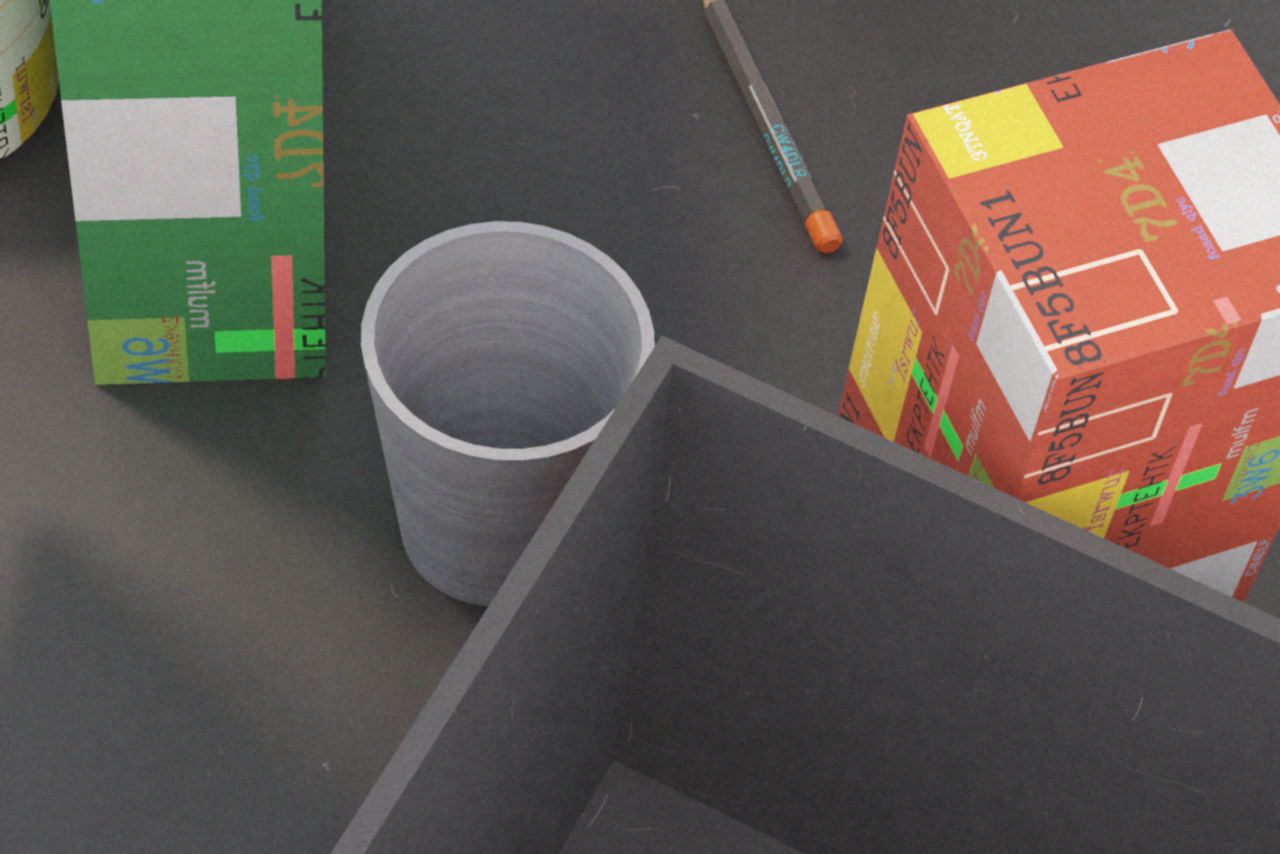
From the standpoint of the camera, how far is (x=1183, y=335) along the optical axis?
589 millimetres

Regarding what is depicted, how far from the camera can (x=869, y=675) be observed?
2.194 ft

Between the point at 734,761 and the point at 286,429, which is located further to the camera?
the point at 286,429

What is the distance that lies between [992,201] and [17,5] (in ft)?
1.017

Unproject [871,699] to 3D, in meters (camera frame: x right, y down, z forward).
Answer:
(0.050, 0.059, 0.676)

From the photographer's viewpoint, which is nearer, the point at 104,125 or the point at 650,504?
the point at 650,504

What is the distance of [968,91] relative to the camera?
88.6 centimetres

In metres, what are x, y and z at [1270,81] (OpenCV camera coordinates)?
(0.182, -0.100, 0.897)

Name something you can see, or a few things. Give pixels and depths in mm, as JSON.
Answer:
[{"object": "cup", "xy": [494, 379], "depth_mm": 781}]

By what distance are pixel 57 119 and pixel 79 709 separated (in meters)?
0.185

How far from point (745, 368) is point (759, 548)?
0.587ft

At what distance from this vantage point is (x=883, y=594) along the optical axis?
0.642 m

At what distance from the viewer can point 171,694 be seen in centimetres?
75.8

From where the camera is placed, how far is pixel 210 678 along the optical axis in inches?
29.96

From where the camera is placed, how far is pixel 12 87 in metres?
0.822

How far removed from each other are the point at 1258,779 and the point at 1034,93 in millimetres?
146

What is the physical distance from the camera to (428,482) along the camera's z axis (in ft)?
2.386

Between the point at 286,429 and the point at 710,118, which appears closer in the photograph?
the point at 286,429
